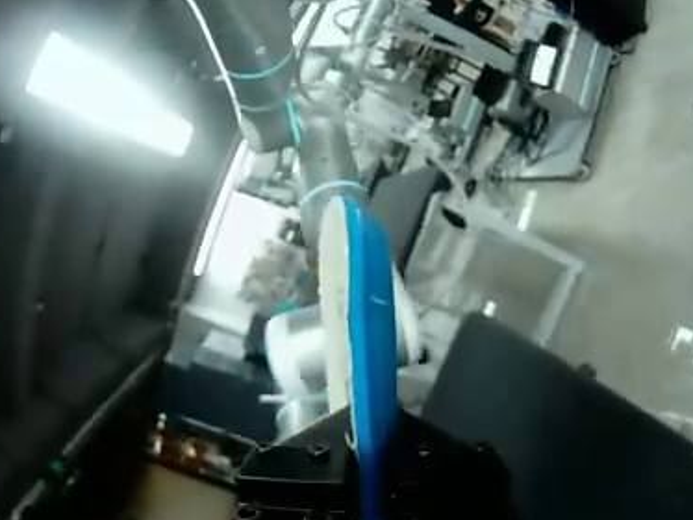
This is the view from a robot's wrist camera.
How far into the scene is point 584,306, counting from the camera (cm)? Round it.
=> 127 cm.
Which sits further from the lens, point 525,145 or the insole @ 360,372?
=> Point 525,145, I'd say.
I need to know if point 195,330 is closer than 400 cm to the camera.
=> no
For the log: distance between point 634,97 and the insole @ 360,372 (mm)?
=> Looks like 1847 mm.
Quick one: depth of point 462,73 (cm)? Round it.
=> Depth: 308 cm.
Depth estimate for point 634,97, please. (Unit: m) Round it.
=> 1.25 m.
